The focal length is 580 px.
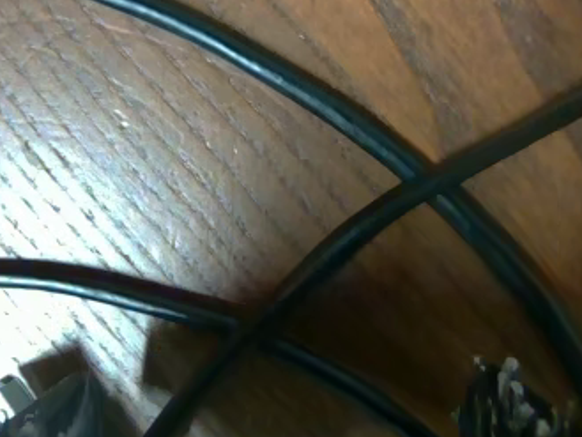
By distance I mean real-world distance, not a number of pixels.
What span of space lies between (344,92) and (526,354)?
5.8 cm

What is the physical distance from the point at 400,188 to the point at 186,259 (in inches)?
1.60

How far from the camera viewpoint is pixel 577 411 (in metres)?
0.106

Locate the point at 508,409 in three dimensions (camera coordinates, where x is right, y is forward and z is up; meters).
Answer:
(0.031, 0.083, -0.027)

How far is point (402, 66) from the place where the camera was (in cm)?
10.0

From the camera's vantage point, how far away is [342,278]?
105 mm

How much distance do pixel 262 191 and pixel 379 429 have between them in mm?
49

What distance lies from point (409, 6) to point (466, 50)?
1.2 cm

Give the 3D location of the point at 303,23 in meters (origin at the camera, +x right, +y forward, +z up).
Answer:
(0.002, 0.100, 0.034)

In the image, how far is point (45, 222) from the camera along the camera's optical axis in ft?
0.344

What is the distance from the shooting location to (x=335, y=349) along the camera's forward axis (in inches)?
4.18

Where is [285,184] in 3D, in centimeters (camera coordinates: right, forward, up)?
(-0.1, 10.3, 0.6)

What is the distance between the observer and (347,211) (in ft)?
0.339

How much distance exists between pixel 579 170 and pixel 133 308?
8.4 cm

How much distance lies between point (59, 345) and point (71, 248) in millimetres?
19

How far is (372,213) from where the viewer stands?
0.102 meters

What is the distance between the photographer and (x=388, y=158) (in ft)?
0.331

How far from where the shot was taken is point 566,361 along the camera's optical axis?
0.105 meters
